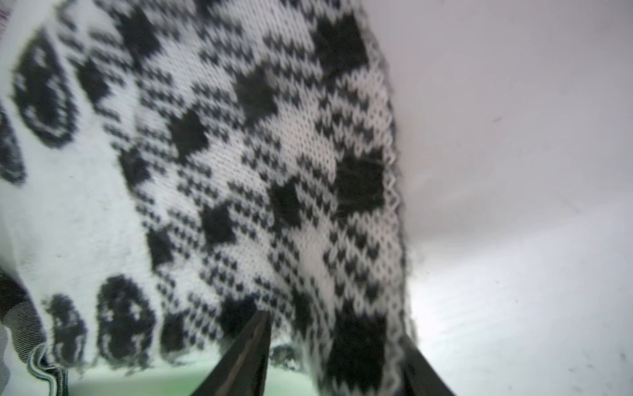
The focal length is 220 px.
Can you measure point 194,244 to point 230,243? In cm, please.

Approx. 2.1 cm.

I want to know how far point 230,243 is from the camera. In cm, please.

Approx. 10.6 cm.

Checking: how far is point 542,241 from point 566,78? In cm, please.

Approx. 6.4 cm.

